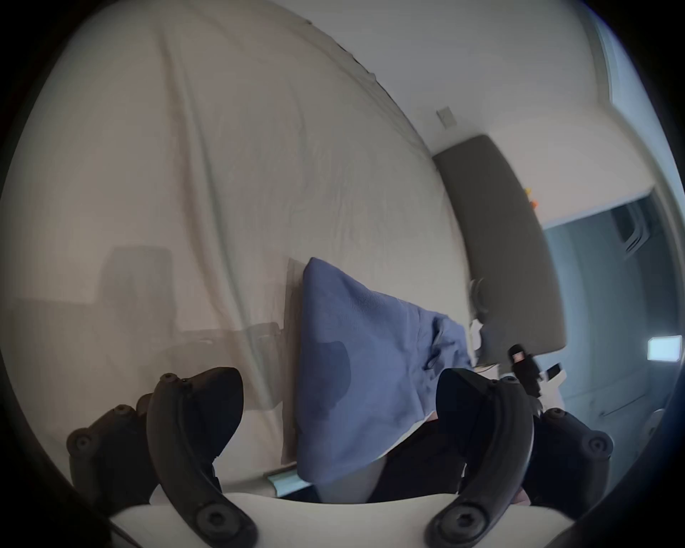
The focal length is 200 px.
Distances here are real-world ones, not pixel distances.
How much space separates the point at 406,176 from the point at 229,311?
515 millimetres

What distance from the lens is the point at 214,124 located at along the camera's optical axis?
0.119 meters

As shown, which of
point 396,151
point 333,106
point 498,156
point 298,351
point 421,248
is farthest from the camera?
point 498,156

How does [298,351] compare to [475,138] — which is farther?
[475,138]

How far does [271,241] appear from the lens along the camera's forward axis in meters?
0.148

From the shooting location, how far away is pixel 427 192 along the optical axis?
2.119 feet

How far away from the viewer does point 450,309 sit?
508 mm

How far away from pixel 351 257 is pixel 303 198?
0.259ft

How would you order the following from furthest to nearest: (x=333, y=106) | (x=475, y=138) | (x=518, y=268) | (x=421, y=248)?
(x=475, y=138), (x=518, y=268), (x=421, y=248), (x=333, y=106)

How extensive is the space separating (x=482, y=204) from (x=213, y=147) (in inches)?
51.64

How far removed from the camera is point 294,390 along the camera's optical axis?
5.20 inches

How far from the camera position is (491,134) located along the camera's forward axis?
101.2 cm

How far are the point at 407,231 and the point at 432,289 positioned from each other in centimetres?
14.2

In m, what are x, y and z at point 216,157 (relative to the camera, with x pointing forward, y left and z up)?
(0.120, 0.098, 0.091)

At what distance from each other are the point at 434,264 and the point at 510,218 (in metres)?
0.845

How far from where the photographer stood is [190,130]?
103mm

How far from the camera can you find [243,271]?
0.413 feet

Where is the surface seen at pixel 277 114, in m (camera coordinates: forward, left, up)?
(0.178, 0.075, 0.185)

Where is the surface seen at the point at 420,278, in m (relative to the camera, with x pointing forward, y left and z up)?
(0.369, -0.148, -0.006)

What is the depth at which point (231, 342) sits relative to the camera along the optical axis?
4.30 inches

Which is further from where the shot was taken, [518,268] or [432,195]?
[518,268]

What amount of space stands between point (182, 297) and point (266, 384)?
78 mm

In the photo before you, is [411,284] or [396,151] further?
[396,151]
